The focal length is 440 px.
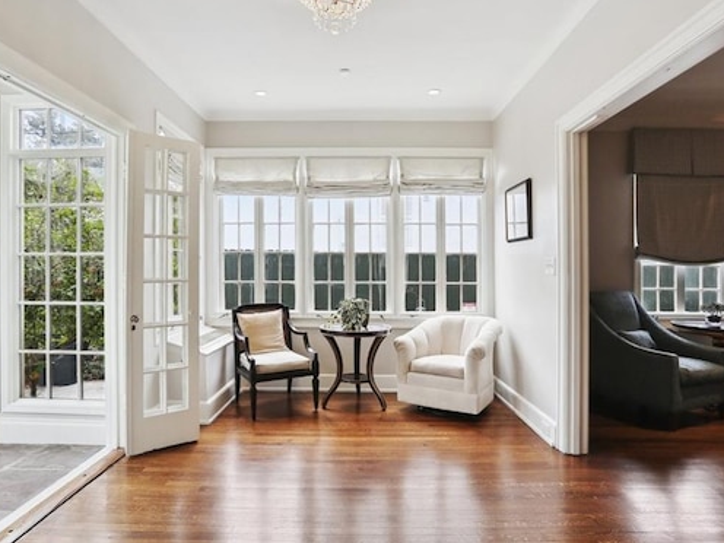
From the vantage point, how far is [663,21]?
81.8 inches

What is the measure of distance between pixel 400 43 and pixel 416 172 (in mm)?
1605

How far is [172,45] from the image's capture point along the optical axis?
3.13m

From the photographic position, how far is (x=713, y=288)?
4672 mm

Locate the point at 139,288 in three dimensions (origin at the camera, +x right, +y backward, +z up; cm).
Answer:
(-150, -296, -11)

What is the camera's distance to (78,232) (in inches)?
128

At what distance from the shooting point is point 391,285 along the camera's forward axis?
467 cm

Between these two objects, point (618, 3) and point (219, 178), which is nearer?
point (618, 3)

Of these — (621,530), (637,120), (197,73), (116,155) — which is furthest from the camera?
(637,120)

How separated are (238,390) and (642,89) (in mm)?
3845

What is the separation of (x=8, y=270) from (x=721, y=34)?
4.35 metres

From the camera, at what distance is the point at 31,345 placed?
127 inches

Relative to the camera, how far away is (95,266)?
10.6ft

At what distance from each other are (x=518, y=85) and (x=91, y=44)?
3.17 metres

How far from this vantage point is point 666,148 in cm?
442

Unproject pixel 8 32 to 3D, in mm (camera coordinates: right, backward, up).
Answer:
(-1624, -2010, 1094)

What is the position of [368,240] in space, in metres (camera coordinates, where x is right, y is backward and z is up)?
(0.07, -4.70, 0.33)

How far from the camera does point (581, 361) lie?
300cm

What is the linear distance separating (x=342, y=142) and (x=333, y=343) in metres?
2.06

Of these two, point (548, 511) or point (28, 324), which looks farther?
point (28, 324)

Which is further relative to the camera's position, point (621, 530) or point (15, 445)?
point (15, 445)

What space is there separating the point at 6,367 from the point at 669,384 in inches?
197

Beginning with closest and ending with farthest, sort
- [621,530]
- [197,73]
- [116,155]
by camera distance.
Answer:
1. [621,530]
2. [116,155]
3. [197,73]
